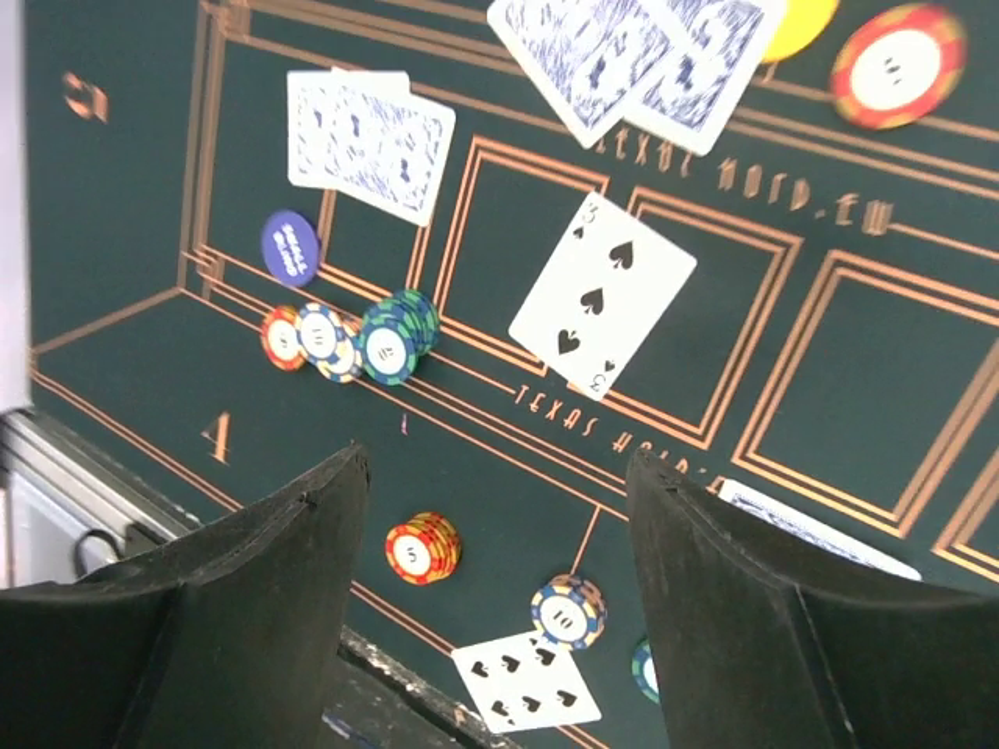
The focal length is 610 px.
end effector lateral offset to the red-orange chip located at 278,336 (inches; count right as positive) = -5.8
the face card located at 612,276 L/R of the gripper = right
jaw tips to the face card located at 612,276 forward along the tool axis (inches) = 6.2
